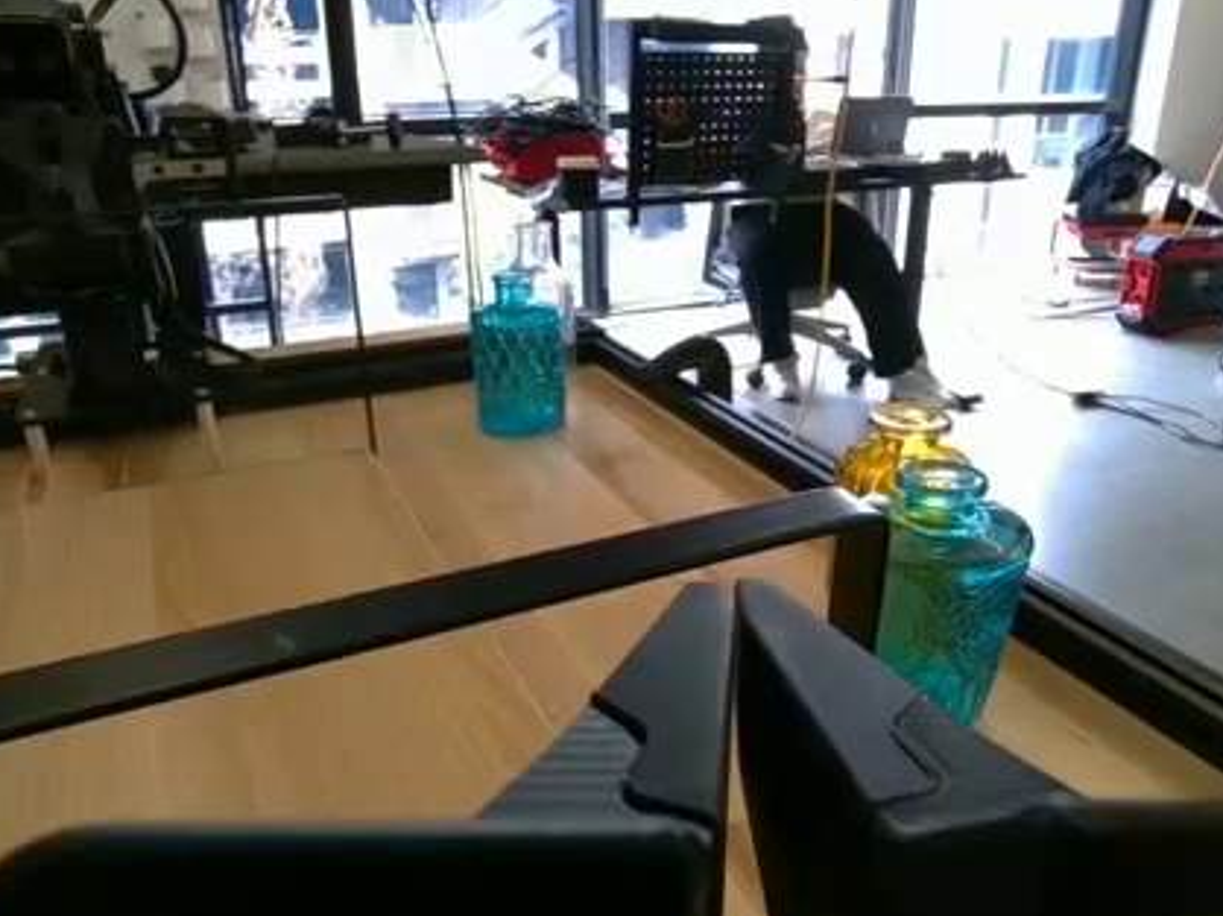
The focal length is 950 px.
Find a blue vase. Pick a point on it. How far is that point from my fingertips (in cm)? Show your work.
Where the fingertips would meet: pixel (732, 620), depth: about 10.9 cm
Blue vase: pixel (522, 367), depth: about 65.8 cm
Ahead = object depth - fingertip depth = 65.8 - 10.9 = 54.9 cm
Right of the fingertips: about -9.2 cm
Down from the fingertips: about -8.1 cm
Distance = sqrt(ahead^2 + right^2 + down^2) = sqrt(54.9^2 + (-9.2)^2 + (-8.1)^2) = 56.3 cm
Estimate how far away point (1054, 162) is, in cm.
501.4
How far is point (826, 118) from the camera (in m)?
2.952
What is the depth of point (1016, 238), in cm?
493.3
